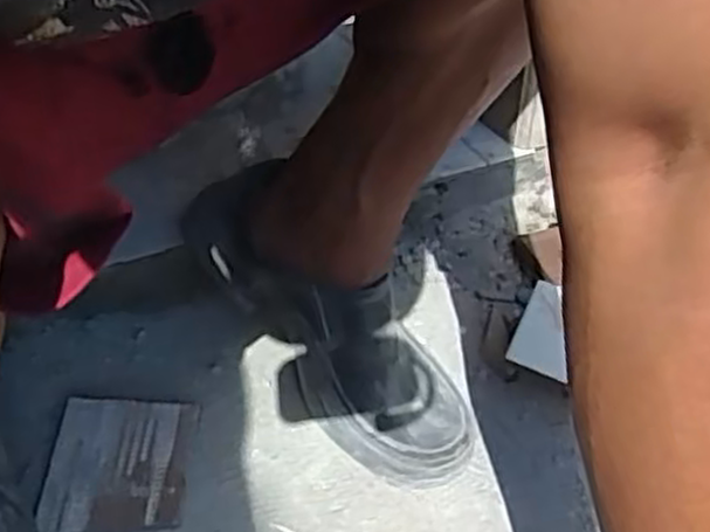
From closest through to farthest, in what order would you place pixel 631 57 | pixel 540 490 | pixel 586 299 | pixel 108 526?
1. pixel 631 57
2. pixel 586 299
3. pixel 108 526
4. pixel 540 490

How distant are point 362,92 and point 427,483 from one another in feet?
0.897

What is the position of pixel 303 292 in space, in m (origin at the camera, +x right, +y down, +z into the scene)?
(-0.035, 0.018, 0.611)

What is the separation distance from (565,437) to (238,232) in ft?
0.959

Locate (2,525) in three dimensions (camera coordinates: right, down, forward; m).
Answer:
(-0.205, 0.150, 0.535)

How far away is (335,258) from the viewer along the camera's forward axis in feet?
1.945

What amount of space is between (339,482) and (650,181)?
0.406m

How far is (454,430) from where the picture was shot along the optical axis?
0.628 m

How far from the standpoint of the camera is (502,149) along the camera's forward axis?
813mm

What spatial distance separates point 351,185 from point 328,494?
21.3 centimetres

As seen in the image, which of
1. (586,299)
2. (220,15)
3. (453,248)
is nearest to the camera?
(586,299)

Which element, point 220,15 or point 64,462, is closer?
point 220,15

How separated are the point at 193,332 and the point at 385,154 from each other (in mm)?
236

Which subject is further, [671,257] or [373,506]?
[373,506]

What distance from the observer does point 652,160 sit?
0.270 metres

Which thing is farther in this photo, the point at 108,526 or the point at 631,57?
the point at 108,526

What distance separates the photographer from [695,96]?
241 millimetres

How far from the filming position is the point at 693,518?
275 millimetres

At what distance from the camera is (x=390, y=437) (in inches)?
24.11

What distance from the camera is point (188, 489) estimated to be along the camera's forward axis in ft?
1.997

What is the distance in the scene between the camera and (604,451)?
298mm

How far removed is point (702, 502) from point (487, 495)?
1.224 ft

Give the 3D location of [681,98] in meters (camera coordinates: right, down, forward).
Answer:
(0.093, -0.047, 0.242)
